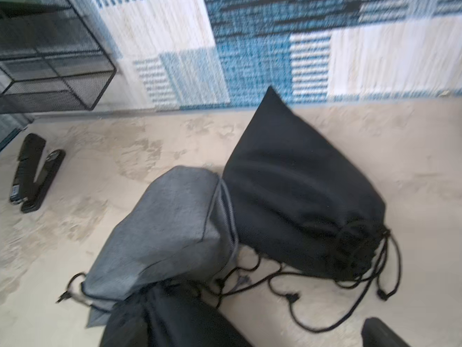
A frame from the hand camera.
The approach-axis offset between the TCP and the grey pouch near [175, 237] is 17.4 cm.
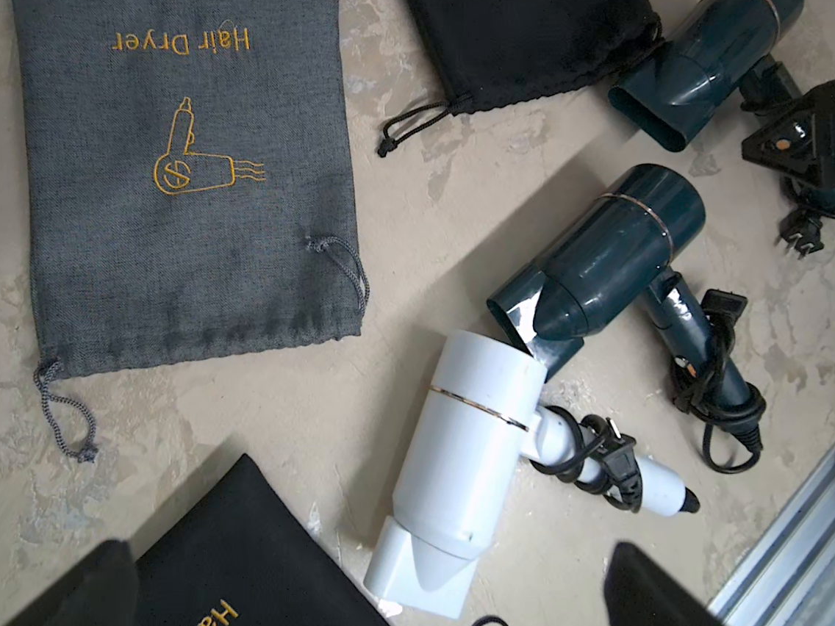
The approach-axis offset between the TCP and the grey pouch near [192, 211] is 24.8 cm.
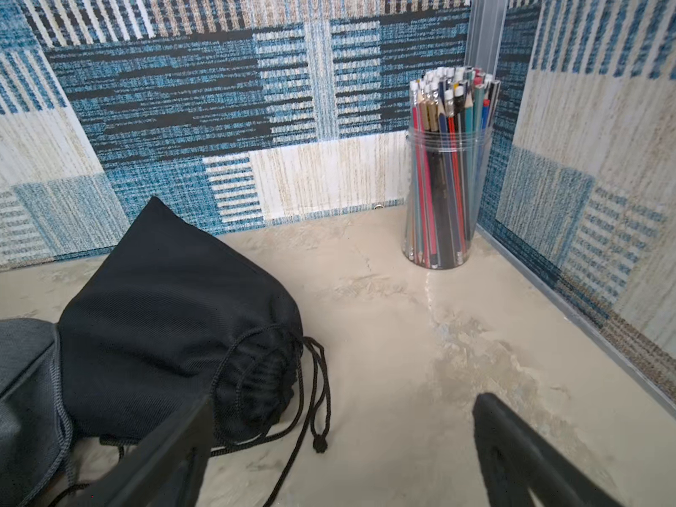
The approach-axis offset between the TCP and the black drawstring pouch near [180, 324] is 10.7 cm.
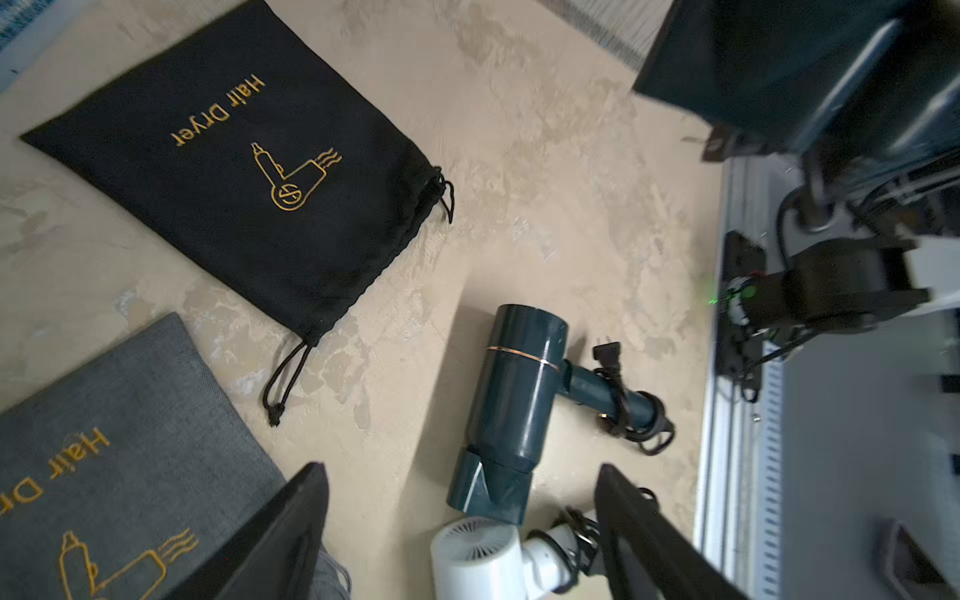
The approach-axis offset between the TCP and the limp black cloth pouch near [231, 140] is 24.9 cm.
